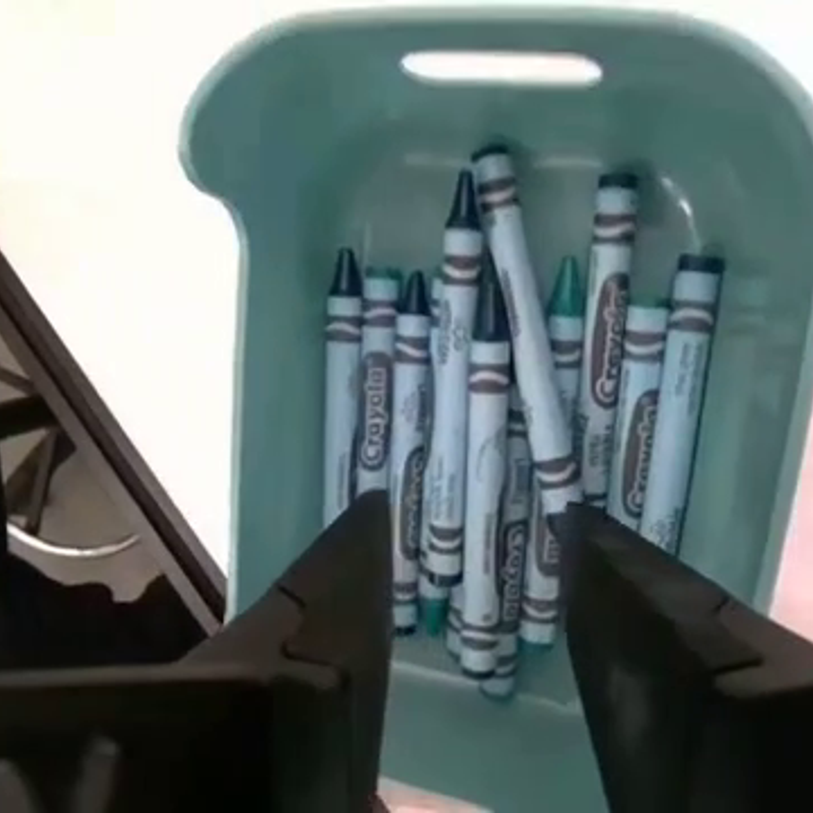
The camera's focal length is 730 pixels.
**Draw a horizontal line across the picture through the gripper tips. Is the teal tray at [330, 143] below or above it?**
above

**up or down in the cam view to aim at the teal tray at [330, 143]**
up

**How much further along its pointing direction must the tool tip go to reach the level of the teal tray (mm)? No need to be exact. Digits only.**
66

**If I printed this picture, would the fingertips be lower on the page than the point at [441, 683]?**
no

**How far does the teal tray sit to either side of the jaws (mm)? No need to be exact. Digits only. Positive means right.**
-28

